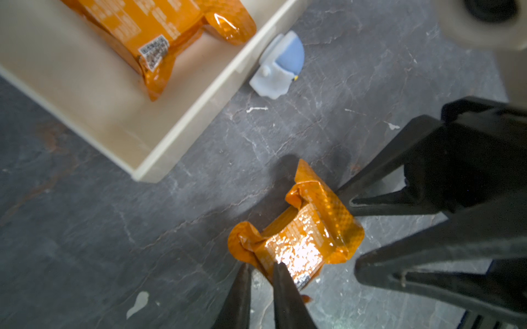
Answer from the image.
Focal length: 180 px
what in-plane offset gets the end effector aligned with the orange packet at column 296, row 254 in the wrist cam view
I need it in metres. Leave out the unit. Positive means right and up.
Answer: 0.018, 0.004
Ignoring left-right and up-down, how far ahead of the fingers along the tool axis is the orange packet at column 296, row 254, in metres? Leave out the unit.
Answer: 0.006
